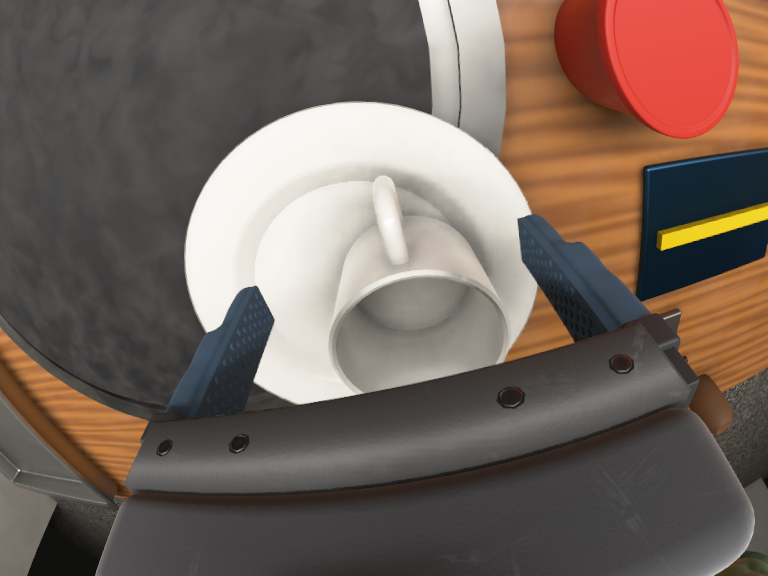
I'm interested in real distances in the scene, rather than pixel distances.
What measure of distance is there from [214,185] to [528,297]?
232mm

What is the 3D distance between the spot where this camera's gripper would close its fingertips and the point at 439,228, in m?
0.084

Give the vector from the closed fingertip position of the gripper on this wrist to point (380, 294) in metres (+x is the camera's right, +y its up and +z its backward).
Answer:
(-0.004, -0.011, -0.115)

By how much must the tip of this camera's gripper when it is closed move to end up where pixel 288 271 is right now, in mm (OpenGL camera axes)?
(-70, 5, -110)

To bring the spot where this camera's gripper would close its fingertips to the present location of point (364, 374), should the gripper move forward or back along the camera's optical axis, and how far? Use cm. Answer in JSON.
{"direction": "forward", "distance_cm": 7.6}

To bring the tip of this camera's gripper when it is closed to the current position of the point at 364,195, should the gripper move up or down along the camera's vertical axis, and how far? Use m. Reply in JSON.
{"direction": "up", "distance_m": 0.053}

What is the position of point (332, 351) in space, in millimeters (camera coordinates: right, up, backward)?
(-27, -34, -196)

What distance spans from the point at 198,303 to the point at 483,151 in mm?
228

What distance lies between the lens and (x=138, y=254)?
25.6cm

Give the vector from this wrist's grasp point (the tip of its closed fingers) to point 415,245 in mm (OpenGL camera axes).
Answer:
(15, 16, -44)

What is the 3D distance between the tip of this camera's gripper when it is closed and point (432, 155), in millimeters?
96

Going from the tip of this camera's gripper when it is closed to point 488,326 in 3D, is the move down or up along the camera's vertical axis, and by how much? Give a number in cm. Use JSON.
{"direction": "down", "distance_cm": 3.0}

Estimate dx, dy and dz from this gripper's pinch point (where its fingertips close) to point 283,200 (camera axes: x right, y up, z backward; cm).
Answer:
(-6.6, 5.0, -7.8)

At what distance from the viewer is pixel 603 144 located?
242 millimetres

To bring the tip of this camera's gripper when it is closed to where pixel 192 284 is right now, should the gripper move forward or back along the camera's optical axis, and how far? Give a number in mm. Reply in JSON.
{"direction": "forward", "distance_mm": 99}

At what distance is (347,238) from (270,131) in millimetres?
88

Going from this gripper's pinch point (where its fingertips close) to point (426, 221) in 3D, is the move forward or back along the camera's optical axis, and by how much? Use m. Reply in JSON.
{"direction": "forward", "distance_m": 0.078}

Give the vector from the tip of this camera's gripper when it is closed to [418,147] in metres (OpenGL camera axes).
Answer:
(0.019, 0.076, -0.055)

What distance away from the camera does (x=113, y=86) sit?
18.6cm

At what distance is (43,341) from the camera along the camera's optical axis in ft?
1.017
